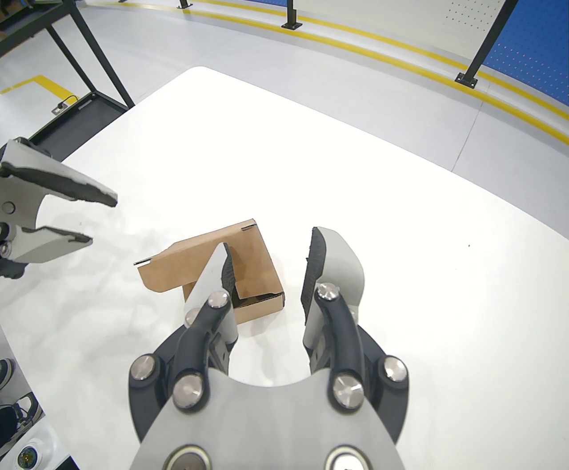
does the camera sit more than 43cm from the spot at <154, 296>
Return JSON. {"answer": false}
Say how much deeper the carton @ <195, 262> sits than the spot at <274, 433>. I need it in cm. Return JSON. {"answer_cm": 9.5}
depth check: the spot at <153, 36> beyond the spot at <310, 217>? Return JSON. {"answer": true}
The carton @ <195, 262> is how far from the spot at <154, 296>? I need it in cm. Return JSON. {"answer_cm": 16.7}
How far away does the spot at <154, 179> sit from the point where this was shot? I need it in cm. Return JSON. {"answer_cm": 35.3}
